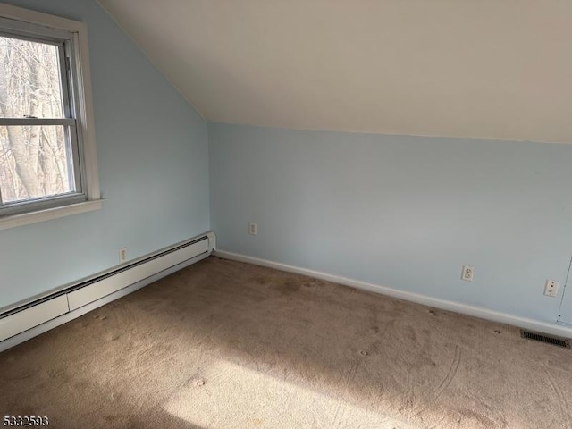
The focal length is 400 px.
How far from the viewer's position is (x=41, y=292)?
100 inches

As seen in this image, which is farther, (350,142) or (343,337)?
(350,142)

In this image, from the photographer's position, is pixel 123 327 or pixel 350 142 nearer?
pixel 123 327

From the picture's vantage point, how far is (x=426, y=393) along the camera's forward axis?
2119 millimetres

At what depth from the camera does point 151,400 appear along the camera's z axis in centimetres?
201

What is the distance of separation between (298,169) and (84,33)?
1.82 metres

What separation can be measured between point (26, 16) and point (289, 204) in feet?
7.31

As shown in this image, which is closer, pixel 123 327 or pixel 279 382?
pixel 279 382

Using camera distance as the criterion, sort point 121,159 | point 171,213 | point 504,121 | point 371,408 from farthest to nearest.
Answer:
1. point 171,213
2. point 121,159
3. point 504,121
4. point 371,408

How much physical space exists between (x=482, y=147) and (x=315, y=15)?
146cm

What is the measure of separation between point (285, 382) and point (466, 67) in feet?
6.47

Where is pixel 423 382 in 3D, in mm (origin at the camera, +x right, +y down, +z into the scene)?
(764, 938, 2203)

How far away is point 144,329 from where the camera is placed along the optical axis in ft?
8.71

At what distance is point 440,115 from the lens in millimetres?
2609

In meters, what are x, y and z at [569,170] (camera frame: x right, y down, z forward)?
(1.81, -0.28, 2.52)

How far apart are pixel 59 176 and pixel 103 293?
2.90 ft

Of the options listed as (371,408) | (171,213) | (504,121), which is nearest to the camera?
(371,408)

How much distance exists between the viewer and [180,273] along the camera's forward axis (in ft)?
11.7

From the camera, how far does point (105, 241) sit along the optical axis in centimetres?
295

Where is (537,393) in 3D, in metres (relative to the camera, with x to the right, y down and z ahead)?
(1.36, 0.97, 2.14)

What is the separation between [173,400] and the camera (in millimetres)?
2018

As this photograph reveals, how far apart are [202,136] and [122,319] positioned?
1801 millimetres

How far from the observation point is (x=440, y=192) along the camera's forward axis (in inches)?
114
